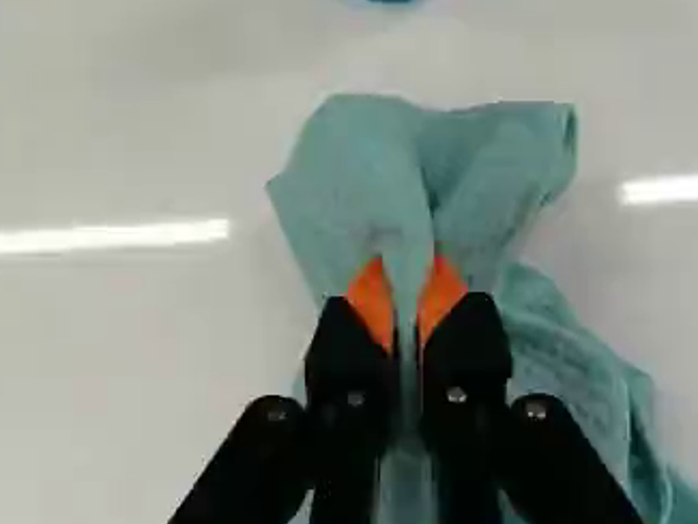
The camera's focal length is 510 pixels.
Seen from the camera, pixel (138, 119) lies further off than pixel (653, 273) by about 8.7 cm.
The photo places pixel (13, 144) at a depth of 32.1 cm.
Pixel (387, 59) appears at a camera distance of 28.4 cm.
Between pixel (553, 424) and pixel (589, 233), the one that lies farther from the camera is pixel (589, 233).
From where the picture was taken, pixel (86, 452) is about 25.7 cm away.
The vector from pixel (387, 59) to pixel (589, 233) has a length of 14.8 cm.
